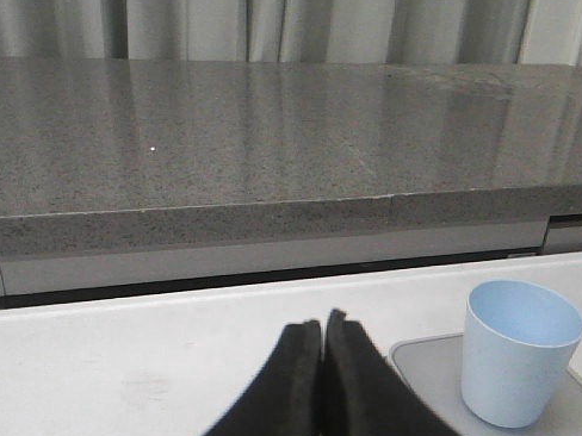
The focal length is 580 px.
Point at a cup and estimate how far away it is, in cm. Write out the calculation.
Pixel: (524, 329)
Edge pixels: (512, 426), (528, 283)
Size in the image = sqrt((528 - 512)**2 + (426 - 283)**2) = 144 px
Real size ~ 9.7 cm
Distance from the camera = focal length * real size / size in the image = 580 * 9.7 / 144 = 39.1 cm
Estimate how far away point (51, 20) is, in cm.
103.4
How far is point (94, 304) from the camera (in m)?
0.556
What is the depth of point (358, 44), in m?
1.180
